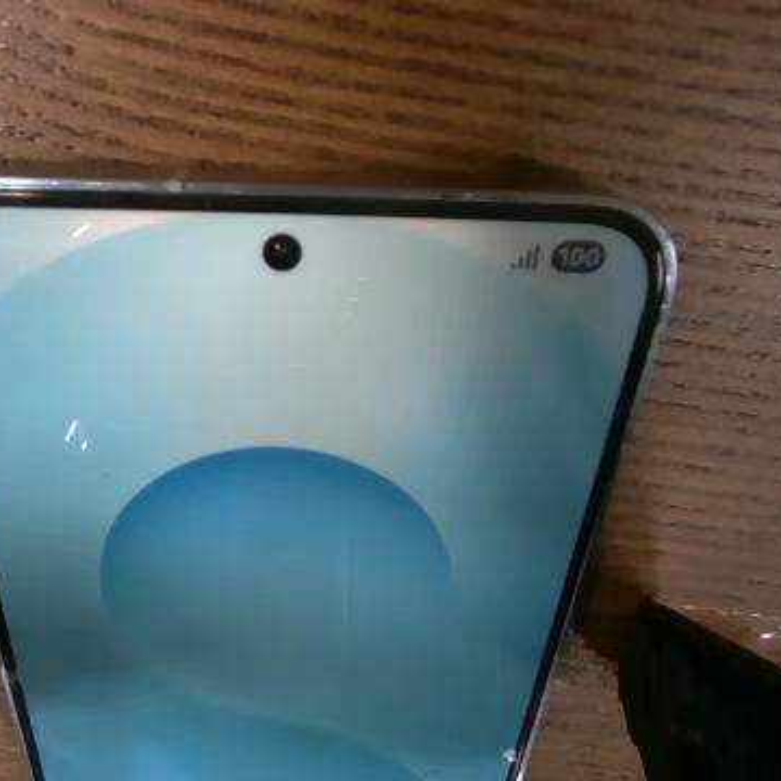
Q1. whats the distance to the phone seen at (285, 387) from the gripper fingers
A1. ~4.2 centimeters

